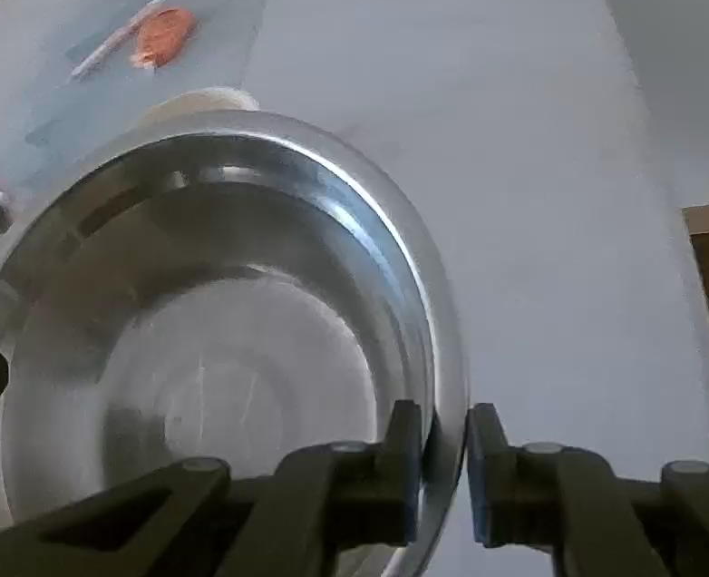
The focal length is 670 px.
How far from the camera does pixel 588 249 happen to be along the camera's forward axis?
15.16 inches

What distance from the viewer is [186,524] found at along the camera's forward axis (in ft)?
0.250

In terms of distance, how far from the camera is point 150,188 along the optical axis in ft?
0.700

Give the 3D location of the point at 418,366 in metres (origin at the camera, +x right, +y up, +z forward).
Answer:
(0.016, -0.019, 0.168)

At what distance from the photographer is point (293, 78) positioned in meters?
0.544

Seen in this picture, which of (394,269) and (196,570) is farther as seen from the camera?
(394,269)

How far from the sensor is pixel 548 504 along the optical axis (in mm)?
90

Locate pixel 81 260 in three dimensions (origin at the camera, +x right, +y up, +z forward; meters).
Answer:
(-0.094, 0.009, 0.219)

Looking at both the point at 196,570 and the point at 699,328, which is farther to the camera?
the point at 699,328

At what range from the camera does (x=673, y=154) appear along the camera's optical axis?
1.076 m

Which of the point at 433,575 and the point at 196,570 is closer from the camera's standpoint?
the point at 196,570

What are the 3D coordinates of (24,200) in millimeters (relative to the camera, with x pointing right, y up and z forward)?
(-292, 73, 541)

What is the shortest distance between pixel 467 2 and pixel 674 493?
555 millimetres

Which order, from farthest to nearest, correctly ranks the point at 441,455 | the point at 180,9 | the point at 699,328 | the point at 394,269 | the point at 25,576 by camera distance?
the point at 180,9, the point at 699,328, the point at 394,269, the point at 441,455, the point at 25,576

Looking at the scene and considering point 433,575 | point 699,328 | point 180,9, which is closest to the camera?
point 433,575

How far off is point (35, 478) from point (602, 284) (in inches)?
12.08

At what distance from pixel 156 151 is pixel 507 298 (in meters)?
0.236

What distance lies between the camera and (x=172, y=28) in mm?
614

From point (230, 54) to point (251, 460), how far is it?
47.7 cm

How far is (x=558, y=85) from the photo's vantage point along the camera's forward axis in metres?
0.468

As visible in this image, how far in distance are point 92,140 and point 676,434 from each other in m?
0.516

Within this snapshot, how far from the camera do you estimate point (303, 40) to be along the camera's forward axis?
57.2cm

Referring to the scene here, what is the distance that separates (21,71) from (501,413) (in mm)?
655
